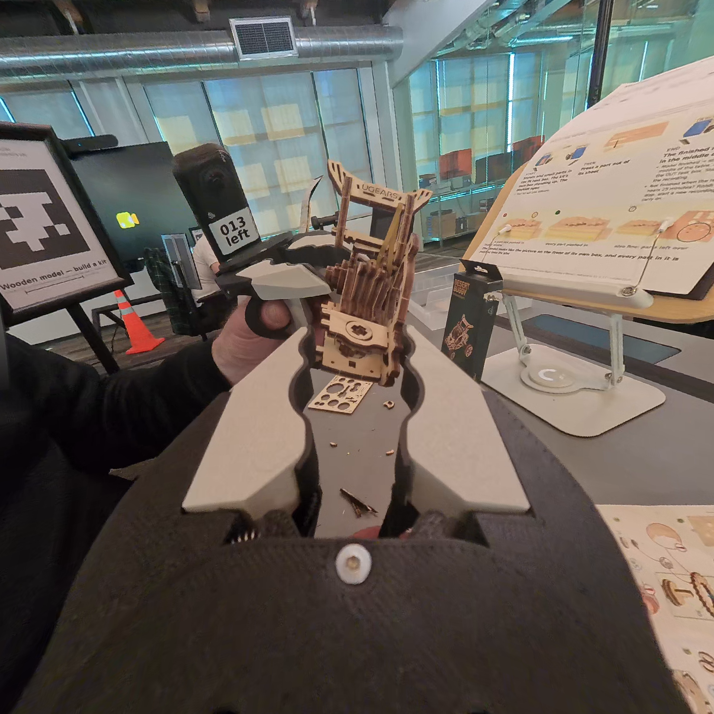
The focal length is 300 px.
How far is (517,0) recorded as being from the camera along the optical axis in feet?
11.214

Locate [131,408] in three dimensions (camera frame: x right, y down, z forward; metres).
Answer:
(-0.270, 0.062, 0.359)

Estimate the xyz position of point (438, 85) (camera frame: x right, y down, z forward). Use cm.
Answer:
(123.8, -409.6, 452.3)

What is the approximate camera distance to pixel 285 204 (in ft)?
15.734

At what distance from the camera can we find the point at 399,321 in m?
0.134

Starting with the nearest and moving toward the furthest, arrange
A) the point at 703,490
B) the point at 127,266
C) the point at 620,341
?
the point at 703,490 < the point at 620,341 < the point at 127,266

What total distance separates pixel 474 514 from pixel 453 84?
6301mm

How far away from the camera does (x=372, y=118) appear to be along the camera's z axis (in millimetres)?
4687

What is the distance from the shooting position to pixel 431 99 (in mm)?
4578

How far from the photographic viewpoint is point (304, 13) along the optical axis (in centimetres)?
357.4

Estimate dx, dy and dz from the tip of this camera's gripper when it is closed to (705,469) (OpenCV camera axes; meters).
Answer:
(0.355, 0.130, 0.153)

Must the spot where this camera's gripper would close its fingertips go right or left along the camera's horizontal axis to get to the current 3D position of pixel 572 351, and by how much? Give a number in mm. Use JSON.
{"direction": "right", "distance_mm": 387}

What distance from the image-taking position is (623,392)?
421 mm

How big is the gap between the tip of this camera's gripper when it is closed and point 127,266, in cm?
400.7

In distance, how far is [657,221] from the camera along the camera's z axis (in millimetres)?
323

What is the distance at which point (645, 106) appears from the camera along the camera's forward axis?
0.400 m

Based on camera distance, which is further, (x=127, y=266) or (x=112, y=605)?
(x=127, y=266)

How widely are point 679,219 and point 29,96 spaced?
19.079ft

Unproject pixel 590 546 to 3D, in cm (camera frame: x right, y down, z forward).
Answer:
(4.3, 3.5, 5.6)

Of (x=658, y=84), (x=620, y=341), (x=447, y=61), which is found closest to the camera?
(x=620, y=341)

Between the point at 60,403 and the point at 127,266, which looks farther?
the point at 127,266

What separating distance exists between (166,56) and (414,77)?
3239 mm

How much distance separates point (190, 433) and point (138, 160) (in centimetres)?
402.3

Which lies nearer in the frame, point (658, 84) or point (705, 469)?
point (705, 469)

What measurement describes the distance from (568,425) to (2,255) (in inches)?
37.39

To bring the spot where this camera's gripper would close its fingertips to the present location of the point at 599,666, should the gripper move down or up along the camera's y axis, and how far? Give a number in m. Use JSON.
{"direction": "down", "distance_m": 0.056}

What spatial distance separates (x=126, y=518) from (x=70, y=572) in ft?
0.849
